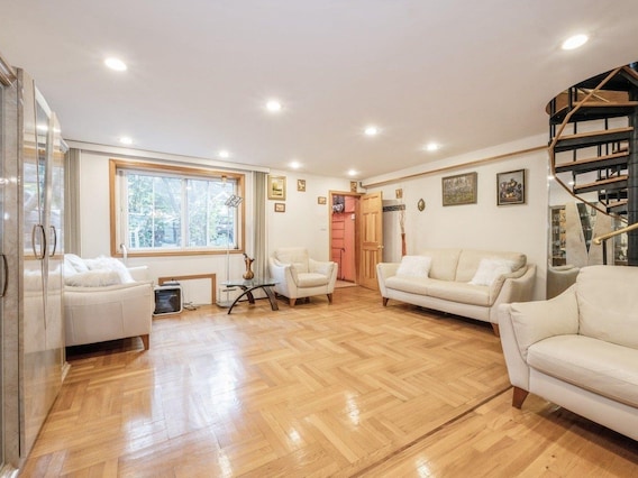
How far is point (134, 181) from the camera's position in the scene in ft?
14.8

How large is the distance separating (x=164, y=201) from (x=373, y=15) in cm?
416

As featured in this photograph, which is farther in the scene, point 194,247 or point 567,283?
point 194,247

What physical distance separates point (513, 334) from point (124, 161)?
491cm

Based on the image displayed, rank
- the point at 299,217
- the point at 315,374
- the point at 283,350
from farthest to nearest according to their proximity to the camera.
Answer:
the point at 299,217
the point at 283,350
the point at 315,374

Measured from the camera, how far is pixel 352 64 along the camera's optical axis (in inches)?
81.9

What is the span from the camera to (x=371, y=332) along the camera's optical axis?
10.9 feet

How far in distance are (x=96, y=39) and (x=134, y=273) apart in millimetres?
2800

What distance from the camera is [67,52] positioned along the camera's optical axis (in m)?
2.03

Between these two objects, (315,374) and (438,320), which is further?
(438,320)

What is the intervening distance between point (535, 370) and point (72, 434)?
104 inches

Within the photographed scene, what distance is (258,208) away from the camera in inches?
203

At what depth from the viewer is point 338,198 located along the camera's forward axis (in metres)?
7.16

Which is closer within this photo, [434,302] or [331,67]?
[331,67]

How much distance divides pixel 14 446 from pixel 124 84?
2397mm

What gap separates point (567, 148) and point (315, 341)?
3.07 m

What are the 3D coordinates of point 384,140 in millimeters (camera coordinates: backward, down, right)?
(-3780, -1256, 850)

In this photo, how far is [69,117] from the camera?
317 centimetres

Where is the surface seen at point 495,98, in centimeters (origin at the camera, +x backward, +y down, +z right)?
(-253, -123, 155)

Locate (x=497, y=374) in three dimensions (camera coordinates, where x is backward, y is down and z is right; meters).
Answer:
(-2.28, 1.07, 1.41)

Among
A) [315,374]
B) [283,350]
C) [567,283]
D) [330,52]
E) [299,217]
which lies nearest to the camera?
[330,52]

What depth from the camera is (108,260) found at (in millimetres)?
3697

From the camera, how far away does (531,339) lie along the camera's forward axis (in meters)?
1.73
